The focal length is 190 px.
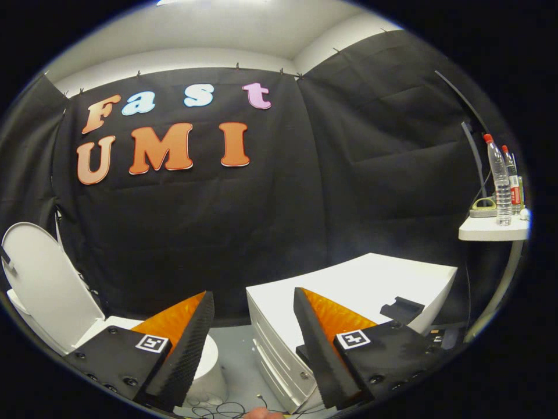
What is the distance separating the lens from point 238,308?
1219 mm

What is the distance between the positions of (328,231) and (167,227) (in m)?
1.132

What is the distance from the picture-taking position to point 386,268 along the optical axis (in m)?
0.636

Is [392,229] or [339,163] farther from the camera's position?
[339,163]

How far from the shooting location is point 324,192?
1.380 meters

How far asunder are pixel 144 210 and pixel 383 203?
1472 mm

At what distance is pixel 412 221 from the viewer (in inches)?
31.98

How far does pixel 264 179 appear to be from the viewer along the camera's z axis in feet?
3.997

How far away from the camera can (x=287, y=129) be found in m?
1.273

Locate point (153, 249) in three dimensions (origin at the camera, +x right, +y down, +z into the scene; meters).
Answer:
(-0.818, 0.305, 1.010)

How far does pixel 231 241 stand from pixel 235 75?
58.94 inches

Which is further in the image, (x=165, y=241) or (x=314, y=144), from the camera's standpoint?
(x=314, y=144)

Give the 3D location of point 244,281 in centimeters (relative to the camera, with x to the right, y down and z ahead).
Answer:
(-22.7, 58.2, 121.8)

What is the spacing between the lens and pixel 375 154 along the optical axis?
968mm

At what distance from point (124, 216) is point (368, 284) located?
1.406 meters

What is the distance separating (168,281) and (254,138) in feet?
4.234

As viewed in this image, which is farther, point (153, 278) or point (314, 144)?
point (314, 144)

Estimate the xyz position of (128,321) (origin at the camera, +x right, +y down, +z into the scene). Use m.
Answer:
(-0.649, 0.588, 0.467)

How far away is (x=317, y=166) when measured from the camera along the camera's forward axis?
134.5 cm

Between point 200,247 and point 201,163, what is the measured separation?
625mm

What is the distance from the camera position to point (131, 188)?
93.1 centimetres
